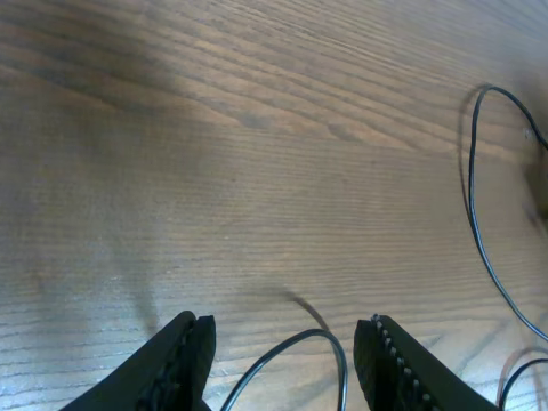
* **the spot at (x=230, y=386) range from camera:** 252 millimeters
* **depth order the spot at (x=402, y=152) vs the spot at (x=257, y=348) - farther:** the spot at (x=402, y=152)
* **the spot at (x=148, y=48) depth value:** 253 millimeters
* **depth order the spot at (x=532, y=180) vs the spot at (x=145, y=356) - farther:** the spot at (x=532, y=180)
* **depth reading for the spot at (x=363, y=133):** 334 millimeters
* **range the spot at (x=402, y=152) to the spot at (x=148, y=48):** 238 millimeters
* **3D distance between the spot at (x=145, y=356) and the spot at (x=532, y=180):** 528 millimeters
